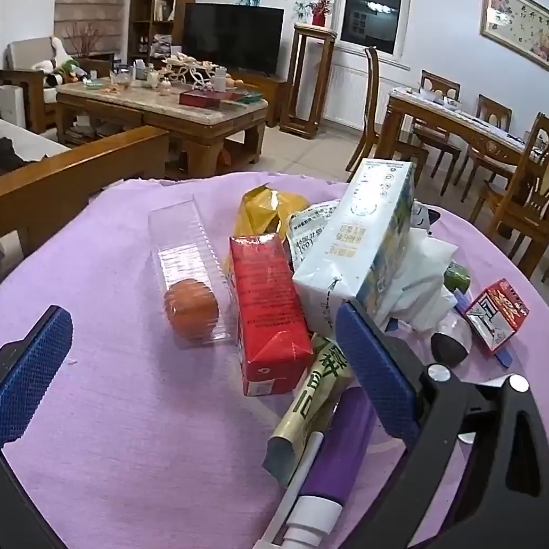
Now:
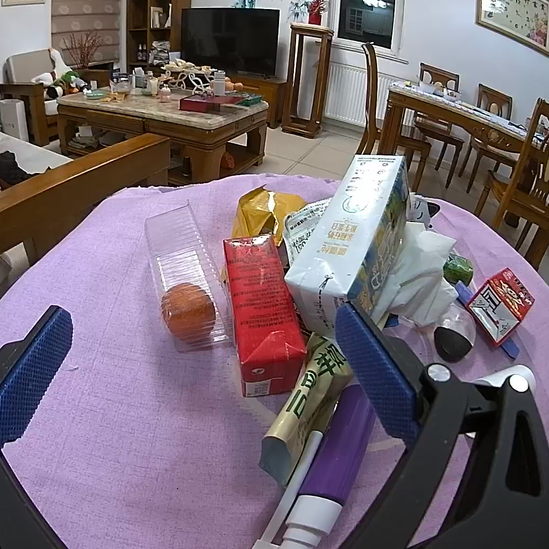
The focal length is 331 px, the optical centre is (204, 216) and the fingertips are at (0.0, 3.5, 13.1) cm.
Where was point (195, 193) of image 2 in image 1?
[197, 187]
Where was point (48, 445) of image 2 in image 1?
[45, 441]
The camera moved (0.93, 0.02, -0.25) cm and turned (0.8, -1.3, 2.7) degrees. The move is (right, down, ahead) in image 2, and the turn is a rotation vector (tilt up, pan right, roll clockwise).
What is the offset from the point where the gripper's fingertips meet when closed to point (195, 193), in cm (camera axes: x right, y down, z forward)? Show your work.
Same point in image 1: (197, 187)
Lens distortion: small
Corrected for the turn = (197, 187) rotated by (-0.8, 1.3, -2.7) degrees = (203, 192)
Shift in x = 203 - 195 = 8 px, too small to triangulate
Depth ≈ 38.5 cm
Right of the camera = (x - centre x) * depth / focal length = (195 - 204) * 38.5 / 331 = -1.0 cm
Down from the camera = (y - centre y) * depth / focal length = (193 - 216) * 38.5 / 331 = -2.7 cm
Offset = (right, down, depth) - fingertips = (-1.0, -2.7, 38.5) - (0.0, 3.5, 13.1) = (-1.0, -6.2, 25.4) cm
Would closing now pinch that exact spot? no
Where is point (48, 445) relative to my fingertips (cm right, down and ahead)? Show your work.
Same point in image 1: (45, 441)
Lens distortion: too large to triangulate
Depth ≈ 13.6 cm
Right of the camera ≈ -8.7 cm
Down from the camera ≈ 12.8 cm
Offset = (right, down, depth) - fingertips = (-8.7, 12.8, 13.6) - (0.0, 3.5, 13.1) = (-8.7, 9.3, 0.5) cm
Would closing now pinch that exact spot? no
